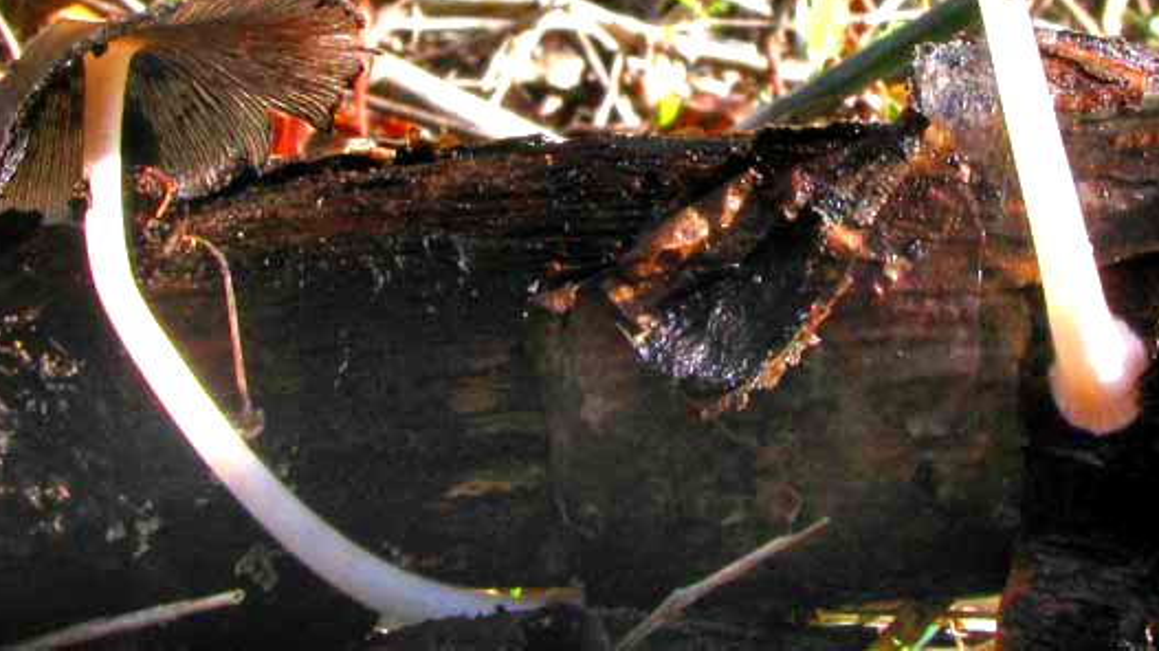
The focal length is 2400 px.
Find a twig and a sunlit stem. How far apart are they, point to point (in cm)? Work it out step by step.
Twig: pixel (128, 623), depth ≈ 24.5 cm
Sunlit stem: pixel (1003, 14), depth ≈ 23.9 cm
Gap across the image ≈ 10.8 cm
Depth gap = 24.5 − 23.9 = 0.6 cm
Straight-line distance = √(gap across the image² + depth gap²) = √(10.8² + 0.6²) = 10.8 cm
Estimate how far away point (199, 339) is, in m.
0.258
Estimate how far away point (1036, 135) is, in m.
0.234
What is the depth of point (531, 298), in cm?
25.1
